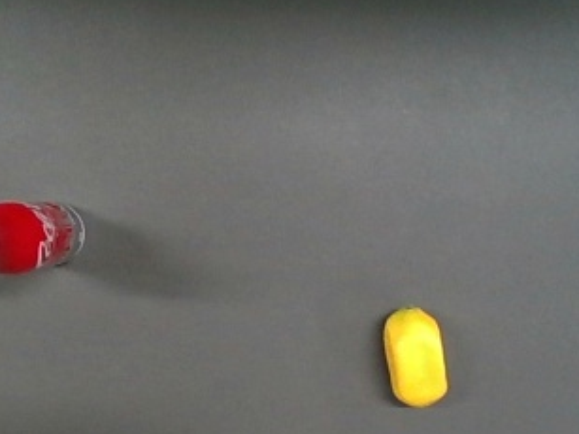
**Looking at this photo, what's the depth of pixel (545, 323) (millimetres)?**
622

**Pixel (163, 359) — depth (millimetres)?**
609

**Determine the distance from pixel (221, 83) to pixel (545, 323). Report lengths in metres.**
0.338

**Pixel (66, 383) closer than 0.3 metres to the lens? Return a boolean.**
false

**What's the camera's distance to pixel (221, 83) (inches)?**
24.0

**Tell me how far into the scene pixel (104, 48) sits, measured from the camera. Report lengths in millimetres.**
605

